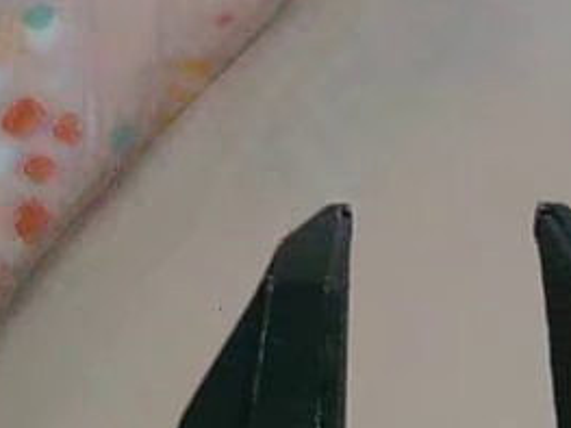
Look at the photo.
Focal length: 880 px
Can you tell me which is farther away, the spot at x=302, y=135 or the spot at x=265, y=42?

the spot at x=265, y=42

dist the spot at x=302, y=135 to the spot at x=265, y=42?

157mm

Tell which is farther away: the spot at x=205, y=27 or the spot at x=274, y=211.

the spot at x=205, y=27

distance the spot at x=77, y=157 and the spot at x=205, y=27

193mm

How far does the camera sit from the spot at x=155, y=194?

708mm

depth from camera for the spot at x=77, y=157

662mm

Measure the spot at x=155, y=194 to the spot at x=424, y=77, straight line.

246mm

